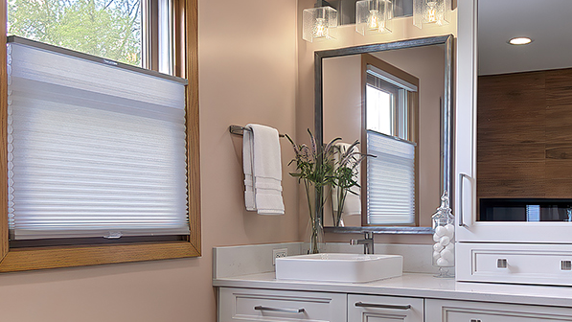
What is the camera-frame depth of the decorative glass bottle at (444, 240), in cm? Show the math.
Edge pixels: (443, 193), (444, 277)
Actual span across the view ≈ 35.2 cm
Apparent span = √((444 - 443)² + (277 - 193)²) = 84 px
Focal length ≈ 700 px
Depth = focal length · actual span / apparent span = 700 · 35.2 / 84 = 293.3 cm
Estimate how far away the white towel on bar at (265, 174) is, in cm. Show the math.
Edge pixels: (260, 124), (265, 214)
Actual span across the view ≈ 38.4 cm
Apparent span = √((265 - 260)² + (214 - 124)²) = 90 px
Depth = focal length · actual span / apparent span = 700 · 38.4 / 90 = 298.7 cm
